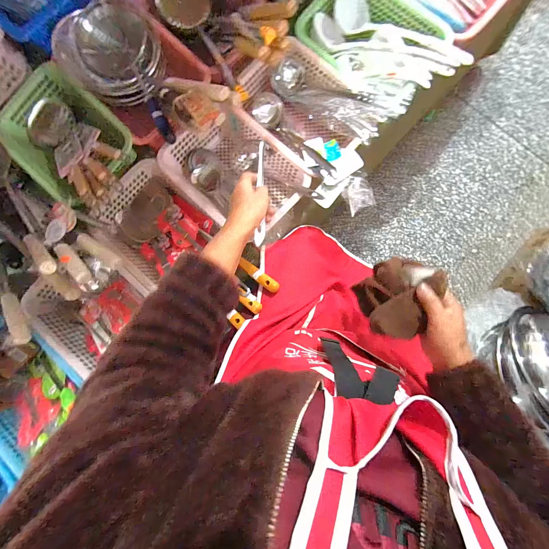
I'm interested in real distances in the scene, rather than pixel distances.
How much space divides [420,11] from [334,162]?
0.401 meters

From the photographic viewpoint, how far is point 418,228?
1.049m

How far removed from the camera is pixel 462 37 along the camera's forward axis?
23.73 inches

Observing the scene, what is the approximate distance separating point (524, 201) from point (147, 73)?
4.363 feet

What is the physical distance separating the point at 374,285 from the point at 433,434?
0.253 meters

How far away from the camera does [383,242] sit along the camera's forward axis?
1052mm

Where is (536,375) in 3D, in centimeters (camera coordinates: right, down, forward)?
(61.6, 23.8, 62.6)

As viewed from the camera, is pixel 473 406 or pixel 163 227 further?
pixel 163 227

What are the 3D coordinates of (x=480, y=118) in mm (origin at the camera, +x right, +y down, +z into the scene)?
(824, -623, 1061)

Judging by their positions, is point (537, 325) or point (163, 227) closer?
point (163, 227)

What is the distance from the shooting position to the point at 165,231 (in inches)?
24.22

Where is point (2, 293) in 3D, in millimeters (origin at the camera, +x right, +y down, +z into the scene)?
(-564, 40, 550)

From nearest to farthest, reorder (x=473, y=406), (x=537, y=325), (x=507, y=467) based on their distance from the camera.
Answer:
1. (x=507, y=467)
2. (x=473, y=406)
3. (x=537, y=325)

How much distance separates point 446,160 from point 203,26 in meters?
0.966

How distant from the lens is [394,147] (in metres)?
1.065

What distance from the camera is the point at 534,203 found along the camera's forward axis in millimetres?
1018

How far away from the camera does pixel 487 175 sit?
104.0 centimetres

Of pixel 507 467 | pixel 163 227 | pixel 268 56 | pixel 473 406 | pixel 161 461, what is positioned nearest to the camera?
pixel 161 461

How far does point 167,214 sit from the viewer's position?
61.4 cm

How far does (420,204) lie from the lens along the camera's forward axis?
1061mm

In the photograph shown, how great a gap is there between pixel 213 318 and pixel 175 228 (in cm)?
32.7

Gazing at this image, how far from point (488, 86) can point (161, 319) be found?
1.480m

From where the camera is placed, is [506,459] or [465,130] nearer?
[506,459]
